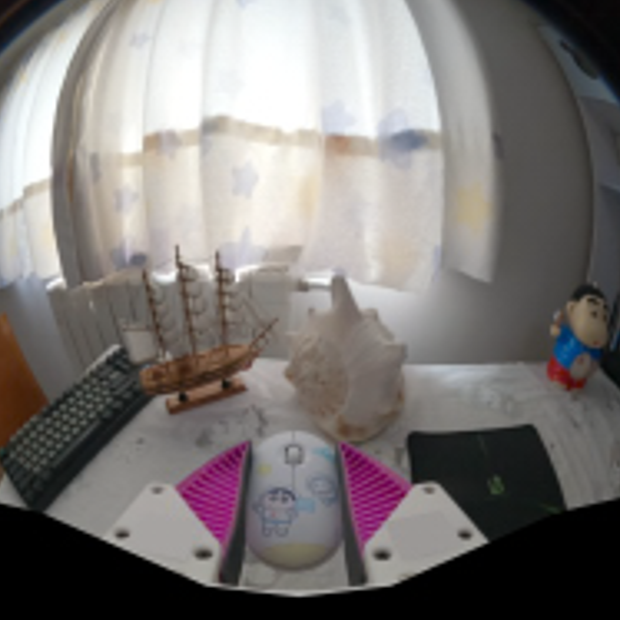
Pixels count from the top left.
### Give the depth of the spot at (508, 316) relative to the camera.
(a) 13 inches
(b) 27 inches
b

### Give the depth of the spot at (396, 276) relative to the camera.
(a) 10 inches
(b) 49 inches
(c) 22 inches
c

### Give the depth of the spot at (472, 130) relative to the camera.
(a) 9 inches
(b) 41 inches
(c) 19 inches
c

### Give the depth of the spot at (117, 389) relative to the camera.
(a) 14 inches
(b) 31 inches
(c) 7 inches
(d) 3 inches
a

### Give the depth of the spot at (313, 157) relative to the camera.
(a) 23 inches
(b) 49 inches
a

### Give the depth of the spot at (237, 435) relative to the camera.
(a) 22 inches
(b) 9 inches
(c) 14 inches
c

